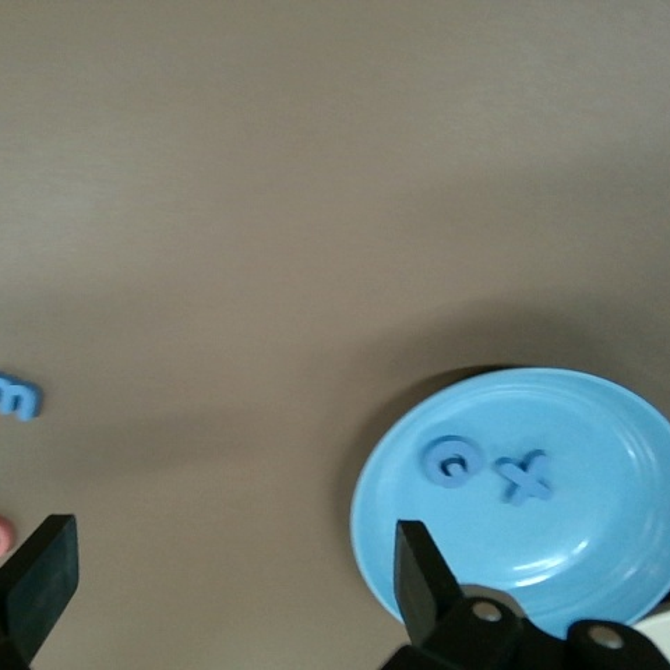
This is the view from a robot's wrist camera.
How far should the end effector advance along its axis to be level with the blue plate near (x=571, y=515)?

Approx. 6.7 inches

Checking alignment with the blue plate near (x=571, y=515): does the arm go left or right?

Right

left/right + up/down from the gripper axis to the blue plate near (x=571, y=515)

Right: 7.8 inches, then down: 2.5 inches

